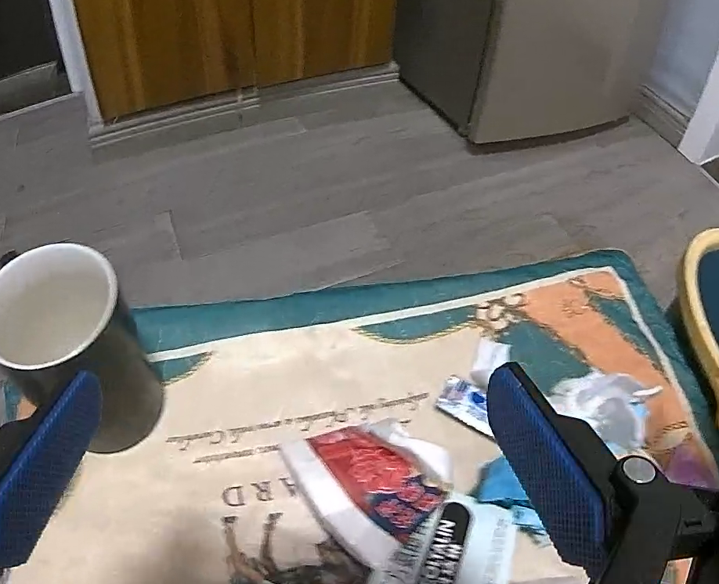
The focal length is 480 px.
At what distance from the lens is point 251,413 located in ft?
0.976

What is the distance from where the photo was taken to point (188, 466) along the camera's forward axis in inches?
10.62

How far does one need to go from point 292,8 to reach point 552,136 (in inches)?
24.05

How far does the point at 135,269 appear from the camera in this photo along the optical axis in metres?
0.647

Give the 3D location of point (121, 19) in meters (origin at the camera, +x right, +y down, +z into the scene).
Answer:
(-0.369, -0.430, 0.608)

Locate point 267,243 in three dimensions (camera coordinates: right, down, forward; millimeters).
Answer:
(-136, -71, 701)

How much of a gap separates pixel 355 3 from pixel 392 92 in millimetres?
237

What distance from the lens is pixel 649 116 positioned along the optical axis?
41.62 inches

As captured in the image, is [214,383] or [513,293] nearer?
[214,383]

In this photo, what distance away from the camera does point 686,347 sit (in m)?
0.347

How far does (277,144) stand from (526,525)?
2.534ft

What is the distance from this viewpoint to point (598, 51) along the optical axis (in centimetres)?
80.0

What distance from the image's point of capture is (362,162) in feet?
2.765

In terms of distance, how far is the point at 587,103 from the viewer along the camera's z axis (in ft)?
2.967

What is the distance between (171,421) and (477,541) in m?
0.200

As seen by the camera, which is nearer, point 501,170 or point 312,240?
point 312,240

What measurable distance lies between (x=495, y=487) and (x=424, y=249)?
50.7cm

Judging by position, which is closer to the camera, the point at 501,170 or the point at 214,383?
the point at 214,383

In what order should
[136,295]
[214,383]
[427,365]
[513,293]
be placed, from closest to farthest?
[214,383] < [427,365] < [513,293] < [136,295]

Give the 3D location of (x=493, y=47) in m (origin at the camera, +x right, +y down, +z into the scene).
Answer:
(0.234, -0.396, 0.707)

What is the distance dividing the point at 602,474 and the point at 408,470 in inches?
7.63

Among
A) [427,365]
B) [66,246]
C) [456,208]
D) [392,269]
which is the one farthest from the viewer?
[456,208]

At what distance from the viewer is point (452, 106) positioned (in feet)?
2.887
